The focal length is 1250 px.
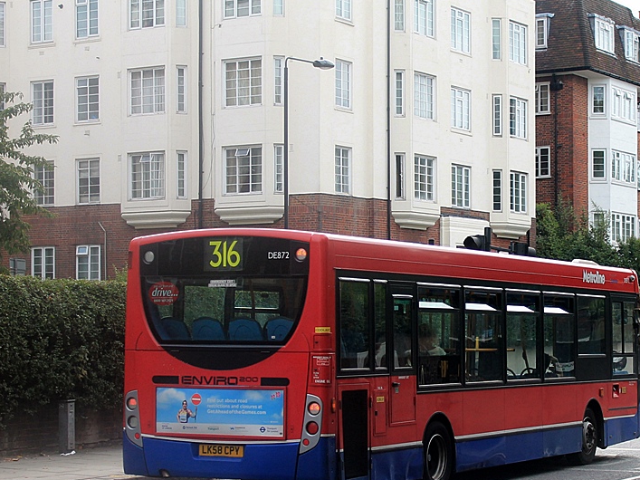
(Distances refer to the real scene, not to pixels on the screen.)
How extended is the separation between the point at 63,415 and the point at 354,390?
7.18 m

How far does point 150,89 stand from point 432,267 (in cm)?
2778

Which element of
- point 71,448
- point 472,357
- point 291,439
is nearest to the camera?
point 291,439

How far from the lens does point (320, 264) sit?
12430 millimetres

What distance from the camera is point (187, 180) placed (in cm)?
4035

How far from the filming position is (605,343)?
18.4 meters

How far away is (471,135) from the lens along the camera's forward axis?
44.9 meters

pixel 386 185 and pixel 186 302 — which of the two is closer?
pixel 186 302

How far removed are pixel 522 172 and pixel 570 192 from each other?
292 inches

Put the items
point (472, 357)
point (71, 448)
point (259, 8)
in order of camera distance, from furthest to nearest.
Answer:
point (259, 8) > point (71, 448) > point (472, 357)

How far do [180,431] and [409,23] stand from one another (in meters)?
30.7

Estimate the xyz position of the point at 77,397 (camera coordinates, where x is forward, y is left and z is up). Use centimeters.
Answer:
(1905, 369, -239)

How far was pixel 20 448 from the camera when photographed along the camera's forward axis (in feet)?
59.3

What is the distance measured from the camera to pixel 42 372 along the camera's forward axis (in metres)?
18.3

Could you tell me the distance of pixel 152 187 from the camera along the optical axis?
40.6 meters

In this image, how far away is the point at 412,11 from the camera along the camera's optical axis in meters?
41.9

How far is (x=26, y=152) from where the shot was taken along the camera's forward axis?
43.6 metres

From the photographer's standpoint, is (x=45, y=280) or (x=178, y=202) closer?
(x=45, y=280)

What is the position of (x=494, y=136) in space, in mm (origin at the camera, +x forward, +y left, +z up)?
(46064, -6446, 3824)

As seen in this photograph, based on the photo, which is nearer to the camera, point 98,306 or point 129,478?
point 129,478

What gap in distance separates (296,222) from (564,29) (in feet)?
72.5

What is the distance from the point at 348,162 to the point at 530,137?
11.0m

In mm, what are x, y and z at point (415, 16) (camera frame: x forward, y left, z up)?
(42167, -3201, 7511)
